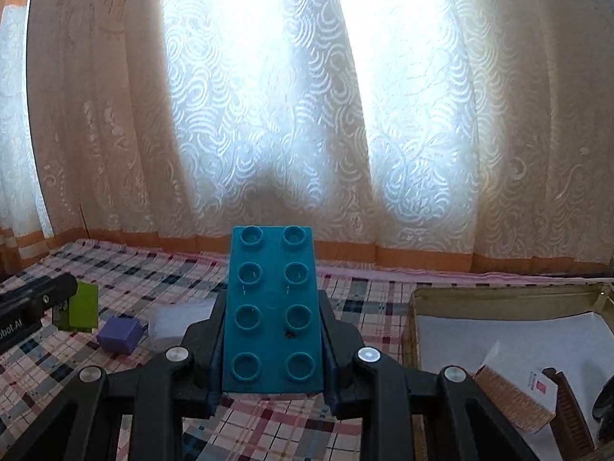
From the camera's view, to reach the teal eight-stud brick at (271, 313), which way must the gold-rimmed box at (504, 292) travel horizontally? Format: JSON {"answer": "left"}
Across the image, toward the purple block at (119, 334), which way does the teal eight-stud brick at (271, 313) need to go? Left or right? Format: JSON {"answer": "left"}
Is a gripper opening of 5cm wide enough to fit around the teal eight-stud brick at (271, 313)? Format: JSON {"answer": true}
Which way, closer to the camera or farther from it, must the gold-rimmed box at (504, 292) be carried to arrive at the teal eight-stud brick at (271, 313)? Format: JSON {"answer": "closer"}
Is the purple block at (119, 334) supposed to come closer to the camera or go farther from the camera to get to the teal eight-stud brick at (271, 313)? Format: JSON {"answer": "closer"}
